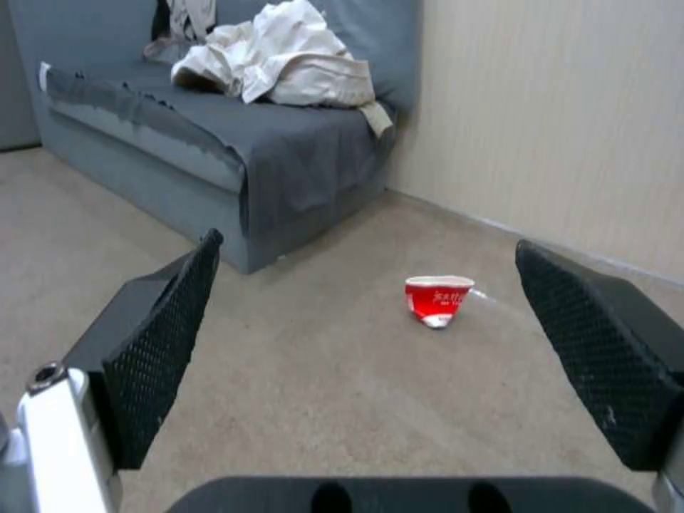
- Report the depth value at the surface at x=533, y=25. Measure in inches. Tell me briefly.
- The camera is 41.3 inches from the surface at x=533, y=25.
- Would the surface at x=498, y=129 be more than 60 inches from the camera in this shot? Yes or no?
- No
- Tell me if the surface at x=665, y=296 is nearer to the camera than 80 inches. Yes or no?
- Yes
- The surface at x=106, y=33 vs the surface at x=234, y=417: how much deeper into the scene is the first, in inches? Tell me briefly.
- Around 36.5 inches deeper.
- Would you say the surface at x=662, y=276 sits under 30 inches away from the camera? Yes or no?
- No
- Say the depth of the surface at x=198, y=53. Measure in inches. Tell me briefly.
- Maybe 41.5 inches.
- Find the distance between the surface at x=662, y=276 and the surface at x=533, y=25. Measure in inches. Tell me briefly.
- Just about 27.1 inches.
